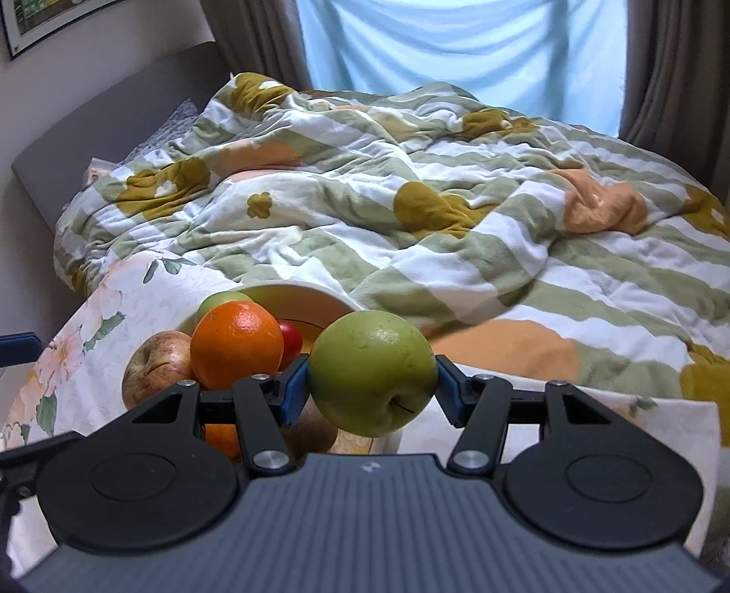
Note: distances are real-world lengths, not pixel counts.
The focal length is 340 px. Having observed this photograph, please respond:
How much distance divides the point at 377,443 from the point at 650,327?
43.3 cm

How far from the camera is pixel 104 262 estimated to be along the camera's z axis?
0.725 m

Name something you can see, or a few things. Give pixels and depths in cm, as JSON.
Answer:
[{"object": "round green apple", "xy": [372, 372], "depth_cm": 11.0}]

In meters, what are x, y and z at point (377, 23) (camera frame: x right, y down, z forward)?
(0.035, -1.028, 1.081)

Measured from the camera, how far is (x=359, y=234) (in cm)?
61.6

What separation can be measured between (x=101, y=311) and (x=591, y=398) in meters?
0.456

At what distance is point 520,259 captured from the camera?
0.470m

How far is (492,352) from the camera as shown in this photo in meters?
0.374

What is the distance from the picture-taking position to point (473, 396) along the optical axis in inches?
3.73

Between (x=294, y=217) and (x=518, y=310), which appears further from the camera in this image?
(x=294, y=217)

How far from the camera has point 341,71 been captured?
1.313 metres

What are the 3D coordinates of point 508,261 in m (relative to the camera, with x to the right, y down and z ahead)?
(0.200, -0.027, 0.457)

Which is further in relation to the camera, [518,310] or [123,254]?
[123,254]

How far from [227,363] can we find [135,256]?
334 millimetres

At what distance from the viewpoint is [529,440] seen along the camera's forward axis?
165mm

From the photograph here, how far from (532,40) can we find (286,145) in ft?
3.043

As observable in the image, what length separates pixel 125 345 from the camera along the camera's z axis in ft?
0.905

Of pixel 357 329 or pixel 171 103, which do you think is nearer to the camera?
pixel 357 329
